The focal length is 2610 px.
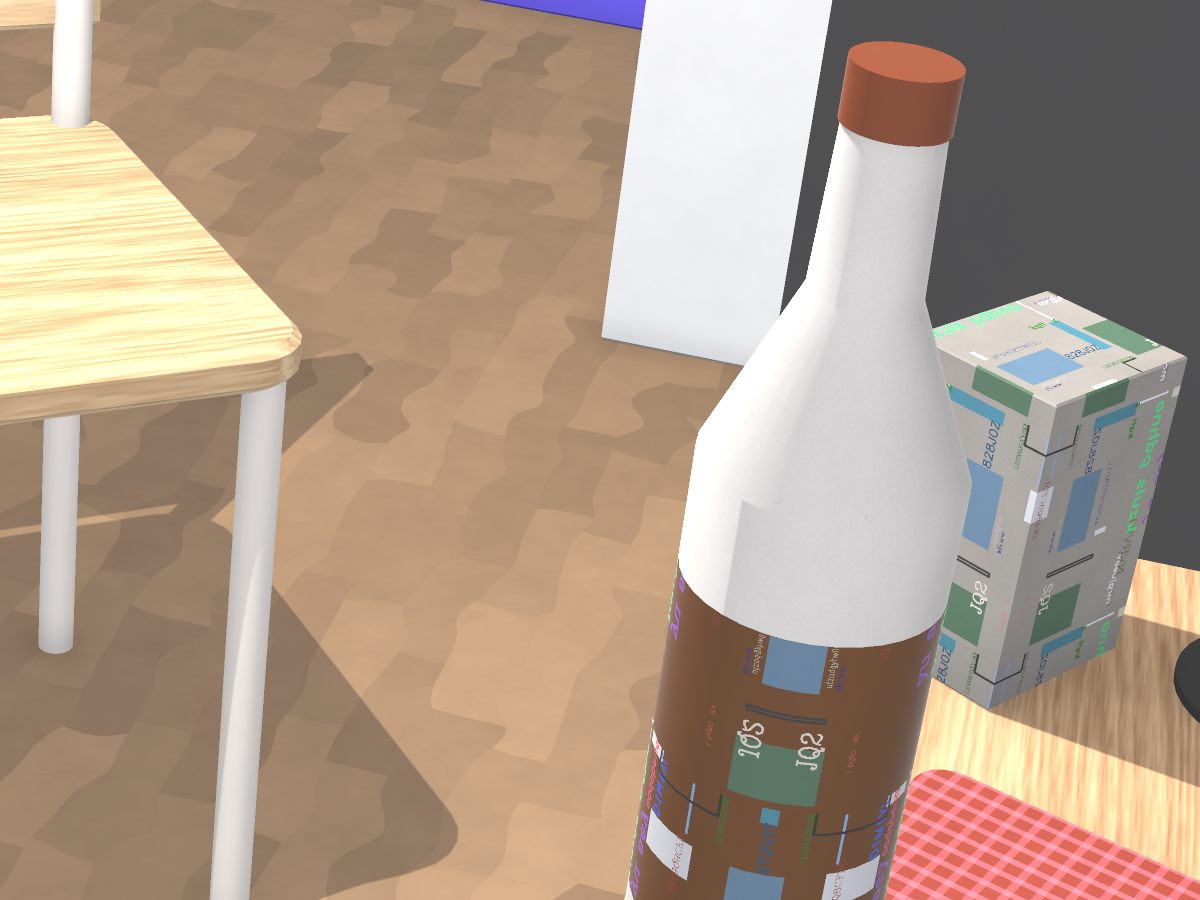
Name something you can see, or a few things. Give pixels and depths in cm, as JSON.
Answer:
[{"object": "bottle", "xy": [818, 541], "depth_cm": 68.0}]

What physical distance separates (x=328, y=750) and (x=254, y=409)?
479 mm

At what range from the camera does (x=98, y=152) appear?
1890 mm

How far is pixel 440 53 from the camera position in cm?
355.0

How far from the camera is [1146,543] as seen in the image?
113.3 cm

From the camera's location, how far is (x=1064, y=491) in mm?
930

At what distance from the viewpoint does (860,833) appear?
2.397 ft

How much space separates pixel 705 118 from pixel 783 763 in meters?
1.998

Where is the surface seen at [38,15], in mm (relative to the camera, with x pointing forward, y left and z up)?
(1885, 406, 314)

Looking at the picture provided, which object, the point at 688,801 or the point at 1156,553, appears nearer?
the point at 688,801

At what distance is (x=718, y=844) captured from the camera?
730 millimetres

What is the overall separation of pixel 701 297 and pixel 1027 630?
1.812 metres

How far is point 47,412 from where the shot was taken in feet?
5.171

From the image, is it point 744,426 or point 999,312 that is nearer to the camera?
point 744,426

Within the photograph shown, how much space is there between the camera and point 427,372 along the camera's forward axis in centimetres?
267.9

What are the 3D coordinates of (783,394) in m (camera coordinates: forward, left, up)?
(0.682, -0.048, 0.015)

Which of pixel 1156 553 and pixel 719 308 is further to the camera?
pixel 719 308

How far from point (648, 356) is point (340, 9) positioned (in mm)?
1108
